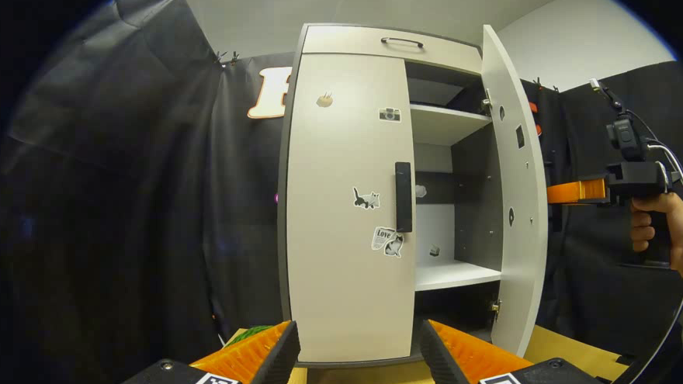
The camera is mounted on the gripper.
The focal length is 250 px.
How much farther the surface at (234, 102) is than the black vertical handle at (403, 197) from the camera: 0.479m.
Between the surface at (181, 286) and the surface at (280, 209), the object deeper in the scene is the surface at (181, 286).
The pale double-door shoe cabinet at (345, 260) lies at roughly 0.437m from the camera.
From the camera's viewpoint, the farther of the surface at (306, 234) and the surface at (550, 143) is the surface at (550, 143).
The distance from the camera to the surface at (532, 142) is 0.363m.
Going straight from the black vertical handle at (403, 197) to the pale double-door shoe cabinet at (345, 260) covers 0.167m.
